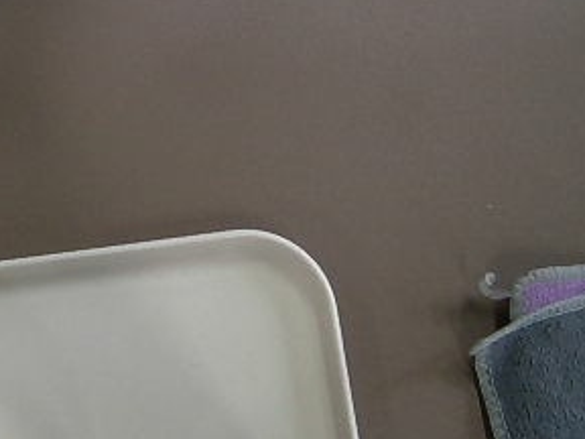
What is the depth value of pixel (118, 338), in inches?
~14.0 inches
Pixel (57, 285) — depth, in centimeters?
~35.6 centimeters
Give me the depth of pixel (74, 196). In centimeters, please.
~36.4 centimeters
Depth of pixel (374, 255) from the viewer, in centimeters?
~37.6 centimeters
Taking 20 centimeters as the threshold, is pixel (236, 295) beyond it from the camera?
yes
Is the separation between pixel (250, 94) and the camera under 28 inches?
yes
